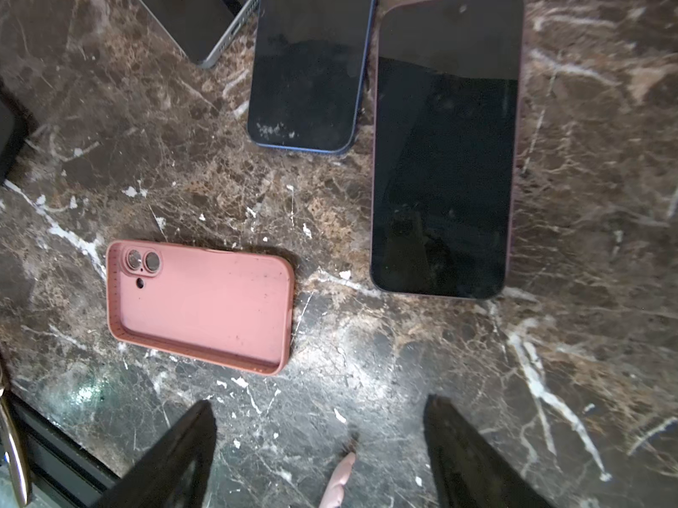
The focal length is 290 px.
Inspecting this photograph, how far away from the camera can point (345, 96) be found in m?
0.164

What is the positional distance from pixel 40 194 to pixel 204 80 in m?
0.184

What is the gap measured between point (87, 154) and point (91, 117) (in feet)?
0.089

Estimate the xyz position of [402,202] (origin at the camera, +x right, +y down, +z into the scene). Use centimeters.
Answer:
(3.5, -2.7, 16.2)

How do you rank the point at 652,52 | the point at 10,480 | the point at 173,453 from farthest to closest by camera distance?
the point at 10,480 > the point at 652,52 > the point at 173,453

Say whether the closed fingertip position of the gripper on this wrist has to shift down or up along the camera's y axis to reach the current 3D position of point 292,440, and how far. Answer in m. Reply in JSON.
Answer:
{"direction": "down", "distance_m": 0.069}

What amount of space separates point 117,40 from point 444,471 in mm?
314

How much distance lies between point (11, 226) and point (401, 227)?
344 mm

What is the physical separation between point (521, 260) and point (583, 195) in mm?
41

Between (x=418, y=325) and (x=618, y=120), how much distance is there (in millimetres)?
136

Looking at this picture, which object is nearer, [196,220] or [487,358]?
[487,358]

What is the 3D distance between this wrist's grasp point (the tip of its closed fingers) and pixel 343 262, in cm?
9.5

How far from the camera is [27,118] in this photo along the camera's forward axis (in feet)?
0.751

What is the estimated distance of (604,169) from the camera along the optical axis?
148 millimetres

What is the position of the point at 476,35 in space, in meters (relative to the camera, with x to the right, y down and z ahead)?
(0.069, -0.104, 0.148)

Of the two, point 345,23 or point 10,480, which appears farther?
point 10,480

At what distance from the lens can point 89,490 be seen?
0.770 feet

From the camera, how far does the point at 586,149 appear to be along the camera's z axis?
0.149 meters

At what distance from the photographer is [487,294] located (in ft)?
0.508

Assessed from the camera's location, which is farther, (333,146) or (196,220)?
(196,220)

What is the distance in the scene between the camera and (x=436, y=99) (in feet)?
0.509

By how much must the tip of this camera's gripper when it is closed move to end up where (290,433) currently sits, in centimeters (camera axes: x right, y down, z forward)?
(-2.7, 6.5, 9.8)

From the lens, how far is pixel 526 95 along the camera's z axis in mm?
154

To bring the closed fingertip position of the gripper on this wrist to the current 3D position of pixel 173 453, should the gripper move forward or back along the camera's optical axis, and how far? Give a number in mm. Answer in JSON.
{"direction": "back", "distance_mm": 27}

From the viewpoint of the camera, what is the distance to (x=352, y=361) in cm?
18.0

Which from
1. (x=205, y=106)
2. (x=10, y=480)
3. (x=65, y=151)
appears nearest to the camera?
(x=205, y=106)

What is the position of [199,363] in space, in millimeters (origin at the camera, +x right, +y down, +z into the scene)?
(-104, 76, 205)
